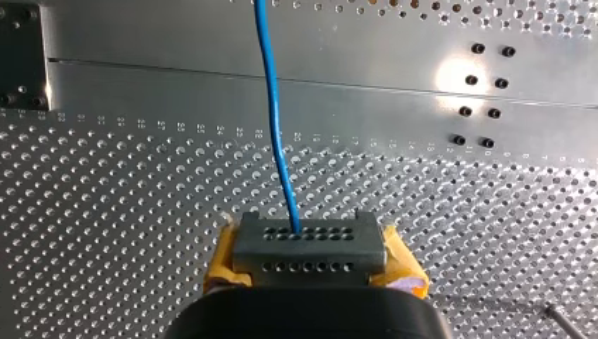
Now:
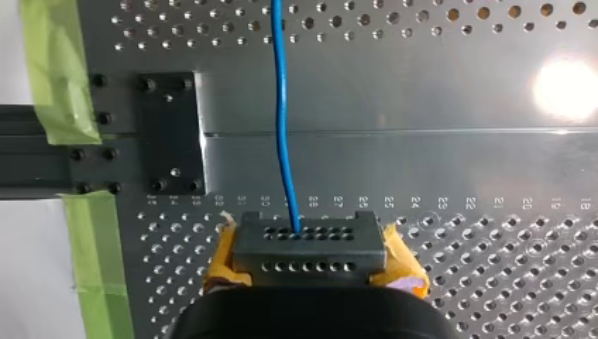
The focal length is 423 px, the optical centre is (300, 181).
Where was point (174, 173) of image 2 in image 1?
[21, 90]
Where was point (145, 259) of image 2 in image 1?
out of view
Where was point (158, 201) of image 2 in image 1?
[7, 113]
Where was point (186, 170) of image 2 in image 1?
[30, 88]
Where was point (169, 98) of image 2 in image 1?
[17, 25]
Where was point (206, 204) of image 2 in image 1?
[50, 119]
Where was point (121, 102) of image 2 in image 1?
out of view
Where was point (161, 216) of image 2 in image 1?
[10, 127]
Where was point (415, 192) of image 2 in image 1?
[220, 121]
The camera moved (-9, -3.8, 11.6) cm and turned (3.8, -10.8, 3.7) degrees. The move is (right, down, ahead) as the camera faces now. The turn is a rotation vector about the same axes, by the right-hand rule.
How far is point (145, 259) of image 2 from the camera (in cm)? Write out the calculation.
Same point in image 1: out of view, so can't triangulate
Estimated depth ≈ 38.1 cm
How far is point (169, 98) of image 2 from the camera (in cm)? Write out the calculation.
Same point in image 1: (17, 25)
Lens distortion: small
Without the rotation = (17, 25) rotated by (-3.8, 10.8, -3.7) degrees = (117, 84)
Parallax in x = 117 - 169 = -52 px
Pixels from centre = 117 - 300 = -183 px
Depth = (focal length · move right - pixels from centre · move ahead) / parallax = (423 · (-9) - (-183) · 11.6) / (-52) = (-3807 - (-2122.8)) / (-52) = -1684.2 / (-52) = 32.4 cm
